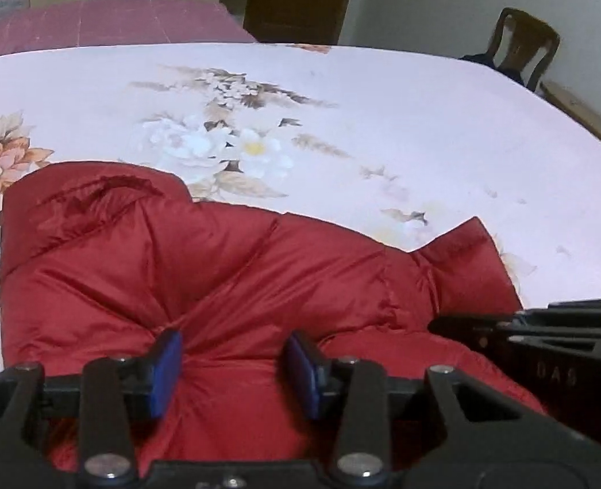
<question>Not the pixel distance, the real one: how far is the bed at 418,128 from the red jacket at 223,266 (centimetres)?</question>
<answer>34.8 centimeters.</answer>
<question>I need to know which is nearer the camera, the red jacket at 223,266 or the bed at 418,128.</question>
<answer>The red jacket.</answer>
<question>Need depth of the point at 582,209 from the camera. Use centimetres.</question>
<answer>41.6 centimeters.</answer>
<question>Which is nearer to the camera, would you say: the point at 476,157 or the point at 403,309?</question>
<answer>The point at 403,309.</answer>
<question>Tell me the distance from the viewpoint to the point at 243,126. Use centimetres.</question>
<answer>35.7 centimeters.</answer>
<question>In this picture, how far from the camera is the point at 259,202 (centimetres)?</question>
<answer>27.7 centimeters.</answer>
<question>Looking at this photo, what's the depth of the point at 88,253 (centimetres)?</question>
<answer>14.7 centimeters.</answer>
